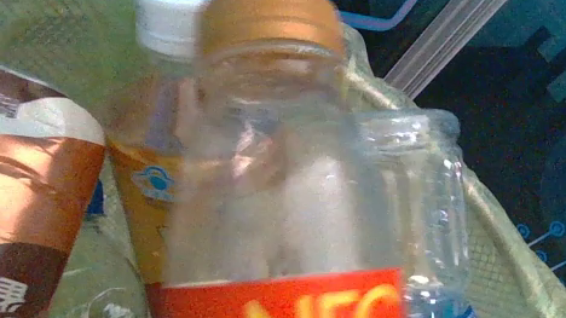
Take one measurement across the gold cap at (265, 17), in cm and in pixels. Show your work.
Real size ≈ 3.4 cm
Edge pixels: (201, 17), (339, 17)
Size in the image = 339 - 201 = 138 px
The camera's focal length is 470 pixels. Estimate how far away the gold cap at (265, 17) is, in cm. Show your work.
Distance = focal length · real size / size in the image = 470 · 3.4 / 138 = 11.6 cm
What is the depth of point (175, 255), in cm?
11.2
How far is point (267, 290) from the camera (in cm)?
9.6
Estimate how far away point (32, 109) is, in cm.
12.9
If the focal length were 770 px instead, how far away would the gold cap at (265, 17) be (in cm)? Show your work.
Distance = focal length · real size / size in the image = 770 · 3.4 / 138 = 19.0 cm
